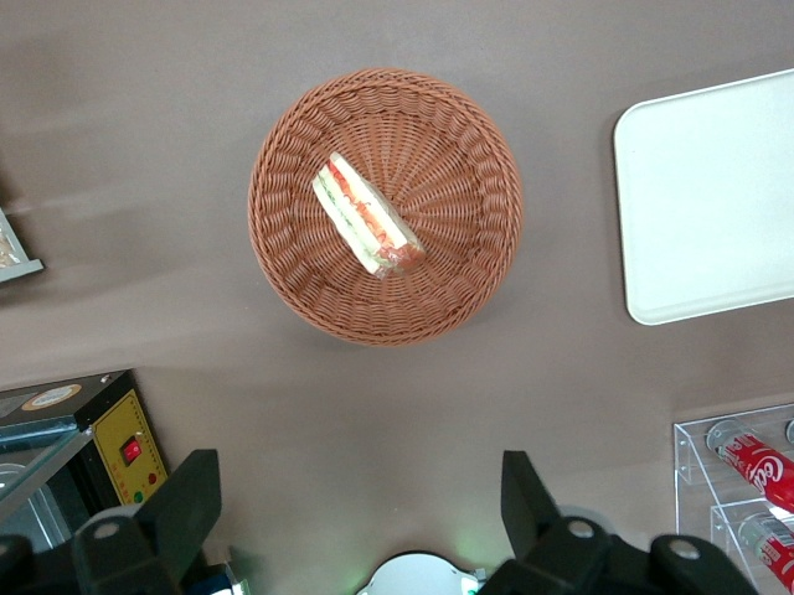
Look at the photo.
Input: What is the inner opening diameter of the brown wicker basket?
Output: 11 in
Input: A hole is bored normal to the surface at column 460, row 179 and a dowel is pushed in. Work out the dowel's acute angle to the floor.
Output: 86°
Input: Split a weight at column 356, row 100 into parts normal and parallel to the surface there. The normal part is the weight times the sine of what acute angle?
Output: 27°
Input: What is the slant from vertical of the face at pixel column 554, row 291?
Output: 90°
